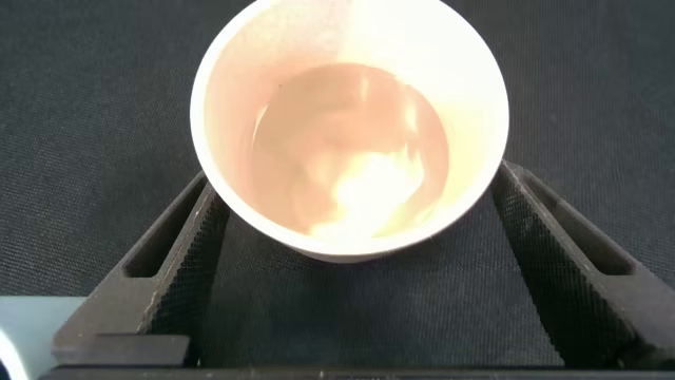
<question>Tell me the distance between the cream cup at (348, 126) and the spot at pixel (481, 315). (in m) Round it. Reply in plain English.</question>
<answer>The direct distance between the cream cup at (348, 126) and the spot at pixel (481, 315) works out to 0.10 metres.</answer>
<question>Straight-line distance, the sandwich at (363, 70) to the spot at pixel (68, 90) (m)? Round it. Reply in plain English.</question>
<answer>I can't see the sandwich here.</answer>
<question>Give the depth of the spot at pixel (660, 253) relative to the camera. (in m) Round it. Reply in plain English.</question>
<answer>The z-distance from the camera to the spot at pixel (660, 253) is 0.16 metres.</answer>
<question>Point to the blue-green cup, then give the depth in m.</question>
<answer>I can't spot any blue-green cup.</answer>
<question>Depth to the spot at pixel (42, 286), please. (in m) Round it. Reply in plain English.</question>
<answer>The spot at pixel (42, 286) lies at roughly 0.16 metres from the camera.</answer>
